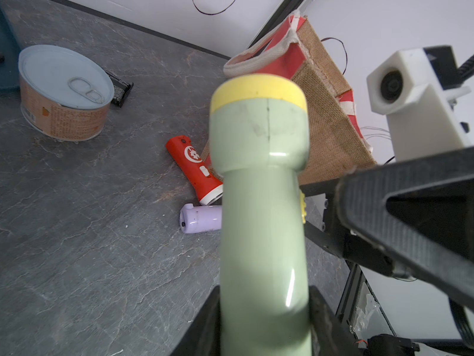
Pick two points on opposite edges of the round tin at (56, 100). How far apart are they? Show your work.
Real size ≈ 9.5 cm
Endpoints: (44, 134), (76, 52)
Apparent size = √((76 − 44)² + (134 − 52)²) = 88 px
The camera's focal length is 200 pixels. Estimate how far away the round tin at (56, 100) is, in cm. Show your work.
Distance from the camera = focal length × real size ÷ apparent size = 200 × 9.5 ÷ 88 = 21.6 cm
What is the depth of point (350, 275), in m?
0.592
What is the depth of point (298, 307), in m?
0.072
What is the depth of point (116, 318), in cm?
21.1
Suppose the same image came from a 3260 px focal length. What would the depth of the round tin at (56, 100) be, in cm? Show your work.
Distance from the camera = focal length × real size ÷ apparent size = 3260 × 9.5 ÷ 88 = 351.9 cm
